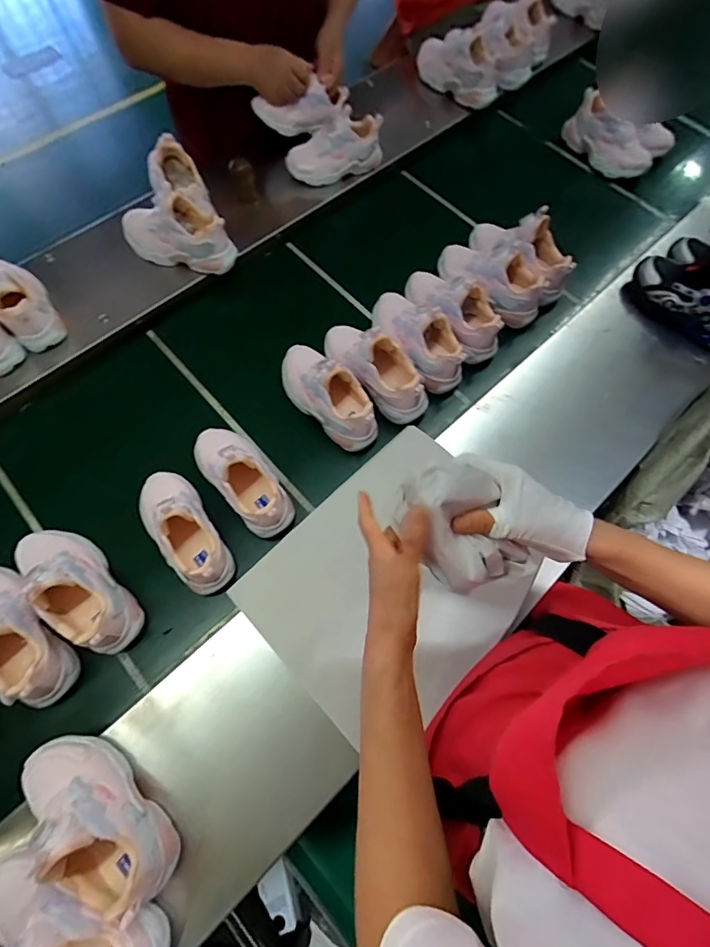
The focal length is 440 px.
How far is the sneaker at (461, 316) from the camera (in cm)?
75.5
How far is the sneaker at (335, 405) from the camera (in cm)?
68.9
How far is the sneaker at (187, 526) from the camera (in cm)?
60.9
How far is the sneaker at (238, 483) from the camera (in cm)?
63.7
